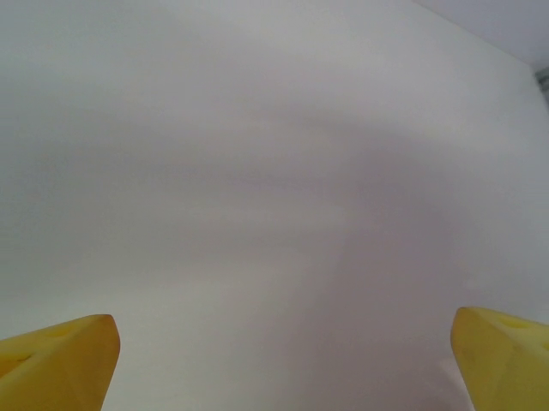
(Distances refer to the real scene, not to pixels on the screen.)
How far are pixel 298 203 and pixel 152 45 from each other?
14.6 centimetres

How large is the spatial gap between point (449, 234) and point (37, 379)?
1.166ft

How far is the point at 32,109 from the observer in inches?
6.76

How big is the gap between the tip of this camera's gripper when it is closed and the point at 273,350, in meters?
0.120

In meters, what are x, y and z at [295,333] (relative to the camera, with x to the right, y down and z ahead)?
(0.015, 0.081, 0.212)

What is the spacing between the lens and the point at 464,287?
12.79 inches

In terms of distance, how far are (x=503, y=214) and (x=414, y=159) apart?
0.551 feet

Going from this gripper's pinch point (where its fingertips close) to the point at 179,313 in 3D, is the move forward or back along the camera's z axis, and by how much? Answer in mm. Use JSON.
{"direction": "forward", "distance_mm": 86}

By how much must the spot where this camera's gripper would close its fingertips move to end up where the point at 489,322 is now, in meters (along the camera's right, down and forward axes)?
(0.049, -0.007, -0.015)

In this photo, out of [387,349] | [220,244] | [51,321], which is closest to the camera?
[51,321]

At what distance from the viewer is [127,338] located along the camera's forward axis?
6.42 inches

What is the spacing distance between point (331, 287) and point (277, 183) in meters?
0.083

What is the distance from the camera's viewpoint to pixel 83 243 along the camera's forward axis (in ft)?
0.543

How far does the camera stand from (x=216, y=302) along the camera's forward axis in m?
0.192

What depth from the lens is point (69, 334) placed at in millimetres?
79

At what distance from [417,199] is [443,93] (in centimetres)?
18.6

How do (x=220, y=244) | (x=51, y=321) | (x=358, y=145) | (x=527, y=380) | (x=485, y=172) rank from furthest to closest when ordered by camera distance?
(x=485, y=172), (x=358, y=145), (x=220, y=244), (x=51, y=321), (x=527, y=380)

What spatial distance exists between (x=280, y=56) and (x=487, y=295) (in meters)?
0.312

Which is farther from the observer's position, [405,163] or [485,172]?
[485,172]

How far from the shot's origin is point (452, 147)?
396 mm

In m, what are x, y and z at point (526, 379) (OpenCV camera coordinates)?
(0.051, 0.035, 0.066)

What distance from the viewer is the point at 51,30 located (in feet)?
0.621

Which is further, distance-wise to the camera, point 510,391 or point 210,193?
point 210,193

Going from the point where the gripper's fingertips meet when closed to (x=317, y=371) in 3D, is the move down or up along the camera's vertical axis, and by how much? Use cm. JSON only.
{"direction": "down", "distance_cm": 7.1}

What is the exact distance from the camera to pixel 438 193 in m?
0.351

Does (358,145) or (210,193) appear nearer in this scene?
(210,193)

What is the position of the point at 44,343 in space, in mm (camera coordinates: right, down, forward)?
(-51, 31, 75)
